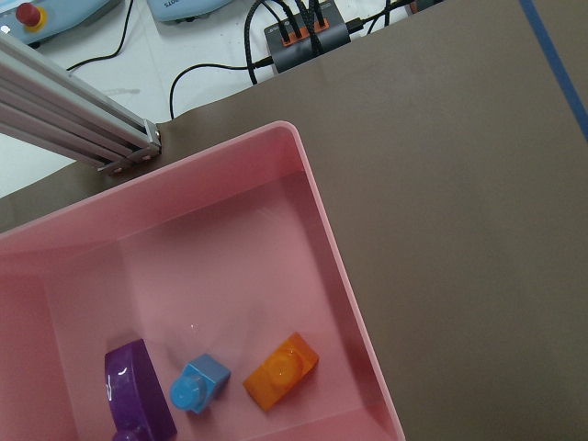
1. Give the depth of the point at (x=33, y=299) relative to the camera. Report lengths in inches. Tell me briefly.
Looks like 16.9 inches.
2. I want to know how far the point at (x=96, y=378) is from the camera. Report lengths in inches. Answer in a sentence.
It's roughly 16.7 inches from the lens.
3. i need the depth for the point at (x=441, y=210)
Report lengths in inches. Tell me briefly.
14.8 inches from the camera.
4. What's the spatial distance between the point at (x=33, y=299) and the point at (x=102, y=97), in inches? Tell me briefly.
Estimated: 8.8 inches.
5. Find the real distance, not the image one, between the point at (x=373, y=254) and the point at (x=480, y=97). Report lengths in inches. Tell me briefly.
Approximately 6.7 inches.
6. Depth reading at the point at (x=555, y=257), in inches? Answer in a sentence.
It's roughly 13.9 inches from the lens.
